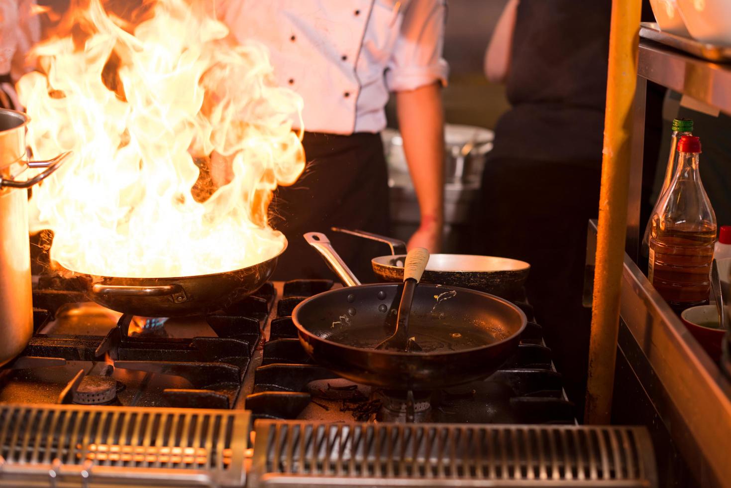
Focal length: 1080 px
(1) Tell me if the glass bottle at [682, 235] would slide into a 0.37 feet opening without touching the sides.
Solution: Yes
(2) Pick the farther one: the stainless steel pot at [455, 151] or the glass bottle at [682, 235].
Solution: The stainless steel pot
